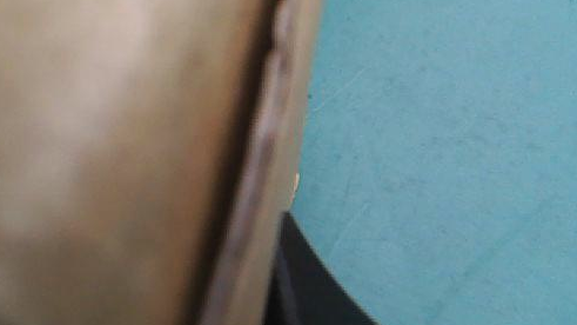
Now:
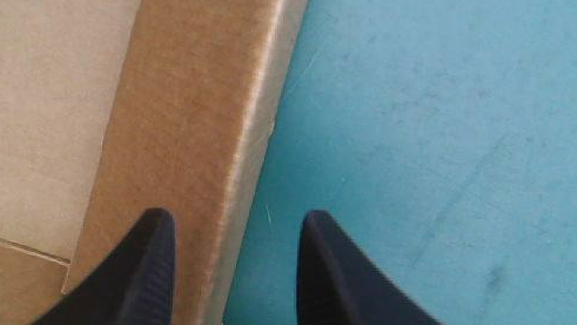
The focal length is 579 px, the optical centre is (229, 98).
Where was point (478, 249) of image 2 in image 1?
[509, 318]
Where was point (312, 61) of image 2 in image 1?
[354, 76]
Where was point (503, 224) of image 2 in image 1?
[541, 295]
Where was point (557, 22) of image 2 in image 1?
out of view
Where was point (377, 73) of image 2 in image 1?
[422, 103]
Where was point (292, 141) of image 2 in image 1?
[316, 152]
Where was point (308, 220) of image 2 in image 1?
on the gripper
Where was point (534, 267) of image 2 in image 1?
out of view
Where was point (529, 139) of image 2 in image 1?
out of view
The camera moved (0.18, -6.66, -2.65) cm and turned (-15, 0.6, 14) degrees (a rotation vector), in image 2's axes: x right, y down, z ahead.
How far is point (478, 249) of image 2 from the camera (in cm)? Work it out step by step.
In image 1: (509, 318)
Lens distortion: small
Corrected for the turn = (509, 318) rotated by (15, -0.6, -14) degrees = (514, 90)
Shift in y = 90 - 249 = -159 px
Pixels from centre = 90 - 98 = -8 px
Depth = (focal length * move down - pixels from centre * move ahead) / shift = (579 * (-6.66) - (-8) * (-2.65)) / (-159) = (-3856.14 - 21.2) / (-159) = -3877.34 / (-159) = 24.4 cm
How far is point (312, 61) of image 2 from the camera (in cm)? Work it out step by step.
In image 1: (354, 76)
Lens distortion: small
Corrected for the turn = (354, 76) rotated by (15, -0.6, -14) degrees = (325, -110)
Shift in y = -110 - 61 = -171 px
Pixels from centre = -110 - 98 = -208 px
Depth = (focal length * move down - pixels from centre * move ahead) / shift = (579 * (-6.66) - (-208) * (-2.65)) / (-171) = (-3856.14 - 551.2) / (-171) = -4407.34 / (-171) = 25.8 cm
